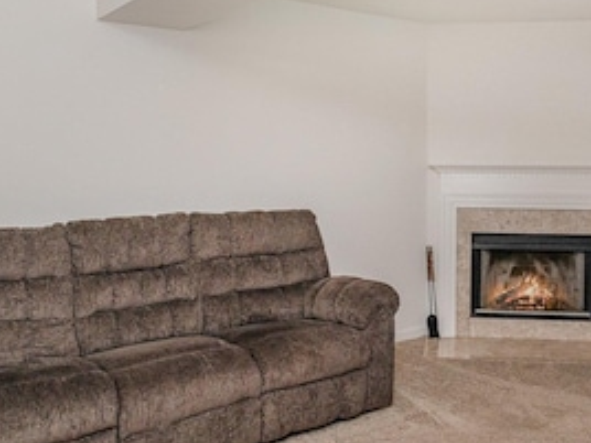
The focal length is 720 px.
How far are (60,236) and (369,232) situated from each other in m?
2.24

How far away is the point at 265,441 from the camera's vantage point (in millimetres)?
3356

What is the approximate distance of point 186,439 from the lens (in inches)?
120

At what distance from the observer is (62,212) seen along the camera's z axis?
383 centimetres

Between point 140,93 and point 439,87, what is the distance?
235cm

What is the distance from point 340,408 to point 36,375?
1421 mm

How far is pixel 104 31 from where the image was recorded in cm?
386

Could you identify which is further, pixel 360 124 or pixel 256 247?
pixel 360 124

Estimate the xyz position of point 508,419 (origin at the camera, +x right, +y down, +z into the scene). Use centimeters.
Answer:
(108, 99, 357)

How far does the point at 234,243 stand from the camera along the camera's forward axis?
3.91m

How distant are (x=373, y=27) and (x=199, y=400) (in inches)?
119

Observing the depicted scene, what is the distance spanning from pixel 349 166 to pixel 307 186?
0.38 metres

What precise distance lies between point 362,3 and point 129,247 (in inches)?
86.9

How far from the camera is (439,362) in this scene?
15.2 ft

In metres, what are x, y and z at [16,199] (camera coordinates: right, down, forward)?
(-1.36, -0.12, 3.70)

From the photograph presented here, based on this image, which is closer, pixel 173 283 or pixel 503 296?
pixel 173 283

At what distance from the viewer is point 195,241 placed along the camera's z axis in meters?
3.81

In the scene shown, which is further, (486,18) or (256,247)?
(486,18)

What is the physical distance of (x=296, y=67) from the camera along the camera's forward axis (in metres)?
4.63

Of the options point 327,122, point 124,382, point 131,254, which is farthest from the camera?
point 327,122

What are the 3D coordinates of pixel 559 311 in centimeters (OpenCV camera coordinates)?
(199, 68, 525)

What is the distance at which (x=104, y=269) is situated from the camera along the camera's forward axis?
3.52 m

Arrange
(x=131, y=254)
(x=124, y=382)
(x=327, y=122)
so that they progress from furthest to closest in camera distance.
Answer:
(x=327, y=122)
(x=131, y=254)
(x=124, y=382)
